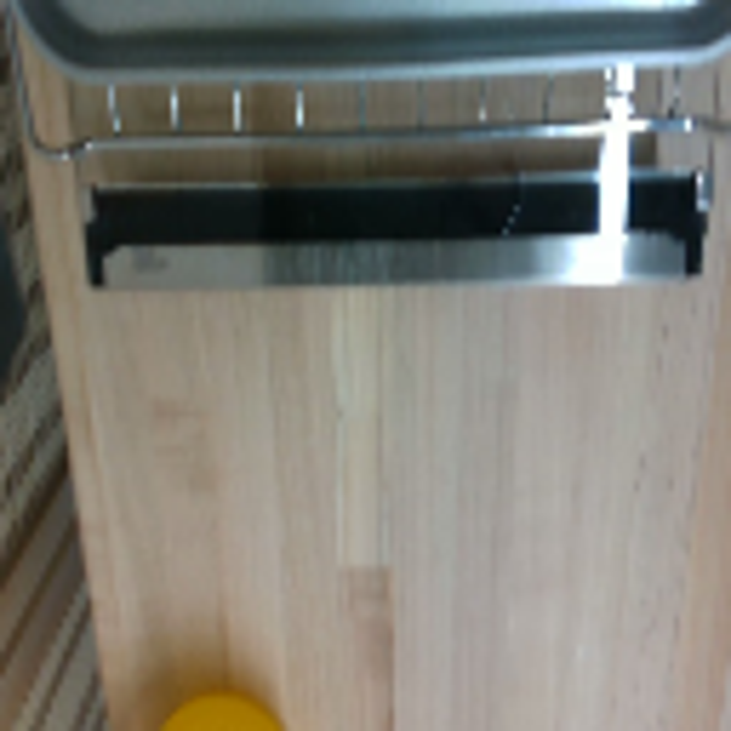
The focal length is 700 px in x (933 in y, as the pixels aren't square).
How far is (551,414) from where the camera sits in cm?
36.8

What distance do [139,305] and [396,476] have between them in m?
0.149

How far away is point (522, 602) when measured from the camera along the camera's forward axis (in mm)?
403

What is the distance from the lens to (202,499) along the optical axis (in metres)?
0.392

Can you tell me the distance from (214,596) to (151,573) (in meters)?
0.037

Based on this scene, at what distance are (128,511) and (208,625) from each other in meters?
0.070

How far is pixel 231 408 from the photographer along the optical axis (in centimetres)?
37.3

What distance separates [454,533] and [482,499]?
0.022 m

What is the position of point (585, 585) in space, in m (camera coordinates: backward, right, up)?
(-0.397, 0.122, -0.093)

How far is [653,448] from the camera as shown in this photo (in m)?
0.370

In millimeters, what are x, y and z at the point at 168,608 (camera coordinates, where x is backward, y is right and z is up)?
(-416, -116, -107)

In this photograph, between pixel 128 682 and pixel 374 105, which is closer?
pixel 374 105

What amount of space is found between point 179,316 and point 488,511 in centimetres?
18.1

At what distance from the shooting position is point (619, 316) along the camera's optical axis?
1.149 feet

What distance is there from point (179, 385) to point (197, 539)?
73 millimetres

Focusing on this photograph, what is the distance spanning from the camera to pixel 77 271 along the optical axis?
1.159ft

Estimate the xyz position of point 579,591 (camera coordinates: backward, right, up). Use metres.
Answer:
(-0.399, 0.120, -0.096)

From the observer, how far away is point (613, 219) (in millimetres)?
319

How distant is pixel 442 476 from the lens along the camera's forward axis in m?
0.382
